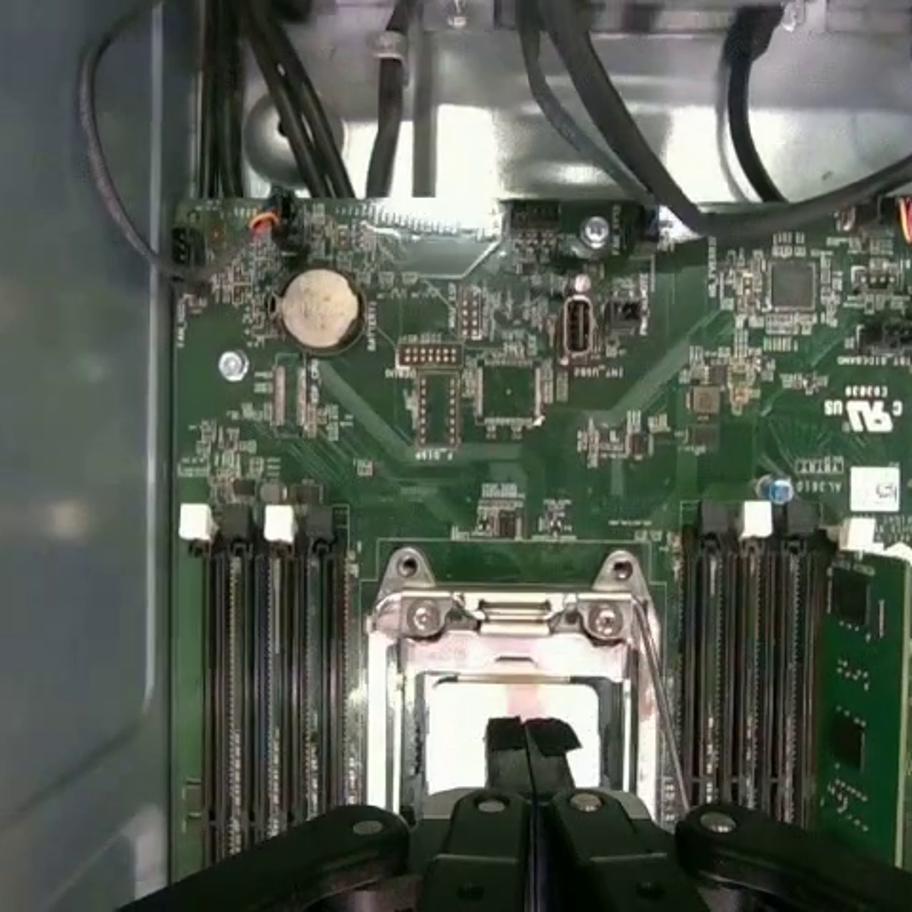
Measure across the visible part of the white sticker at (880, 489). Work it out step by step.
Actual size ≈ 1.3 cm
Opposite edges: (850, 489), (899, 489)
Apparent size = 899 - 850 = 49 px
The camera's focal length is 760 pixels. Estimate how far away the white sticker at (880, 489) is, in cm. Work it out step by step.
Depth = focal length · actual size / apparent size = 760 · 1.3 / 49 = 20.2 cm
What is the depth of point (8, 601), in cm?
13.6
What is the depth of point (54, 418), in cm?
14.9
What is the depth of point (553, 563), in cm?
19.7
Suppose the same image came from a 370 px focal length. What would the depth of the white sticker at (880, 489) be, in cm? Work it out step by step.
Depth = focal length · actual size / apparent size = 370 · 1.3 / 49 = 9.8 cm
